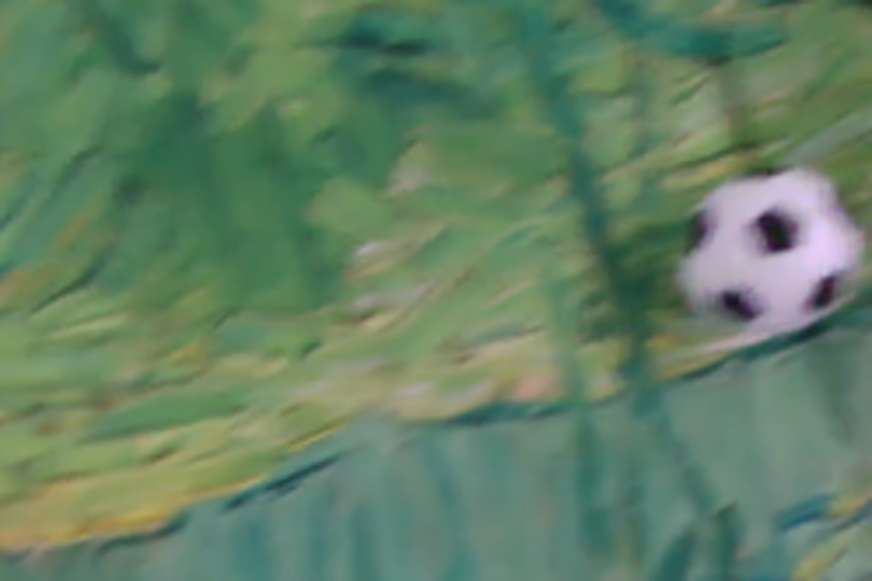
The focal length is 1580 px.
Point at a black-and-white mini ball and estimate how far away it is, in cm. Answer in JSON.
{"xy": [772, 257], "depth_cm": 32.6}
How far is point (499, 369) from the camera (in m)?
0.357
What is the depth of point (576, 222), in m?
0.356
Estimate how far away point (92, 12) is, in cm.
34.8
